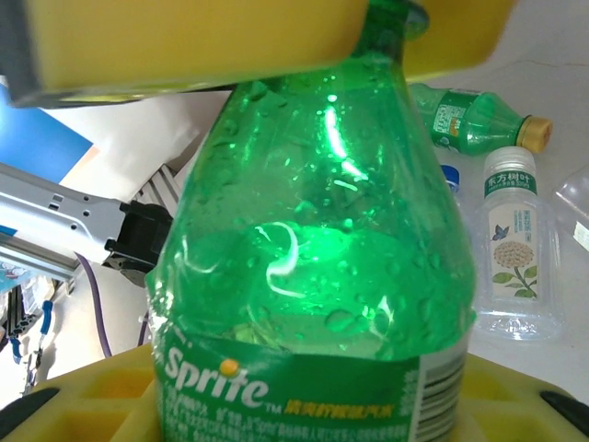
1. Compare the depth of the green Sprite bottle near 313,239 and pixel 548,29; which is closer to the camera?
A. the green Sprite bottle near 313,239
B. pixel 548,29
A.
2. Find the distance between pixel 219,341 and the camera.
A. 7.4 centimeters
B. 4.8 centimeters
B.
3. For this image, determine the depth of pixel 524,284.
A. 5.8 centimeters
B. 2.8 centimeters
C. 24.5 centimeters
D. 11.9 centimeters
C.
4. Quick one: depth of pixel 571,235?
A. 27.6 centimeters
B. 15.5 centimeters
A.
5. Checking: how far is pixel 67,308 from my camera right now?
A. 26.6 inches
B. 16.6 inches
A.
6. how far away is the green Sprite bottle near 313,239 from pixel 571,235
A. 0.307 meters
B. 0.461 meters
A.
